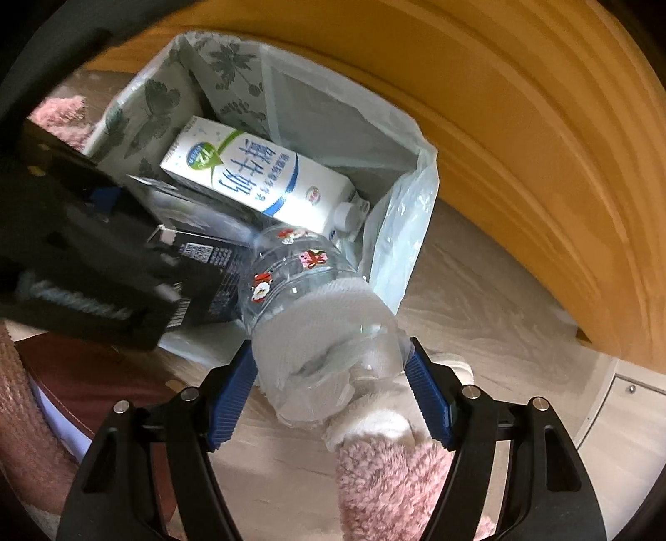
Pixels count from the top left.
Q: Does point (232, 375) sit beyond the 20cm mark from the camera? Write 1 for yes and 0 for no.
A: 0
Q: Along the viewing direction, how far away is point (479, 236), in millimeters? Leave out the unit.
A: 384
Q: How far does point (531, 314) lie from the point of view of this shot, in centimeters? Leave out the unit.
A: 41.2
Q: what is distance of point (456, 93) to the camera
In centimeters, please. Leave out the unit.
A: 14.6
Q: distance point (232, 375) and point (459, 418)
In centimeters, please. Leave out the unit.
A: 8.3
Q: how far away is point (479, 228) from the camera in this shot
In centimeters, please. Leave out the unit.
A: 38.2
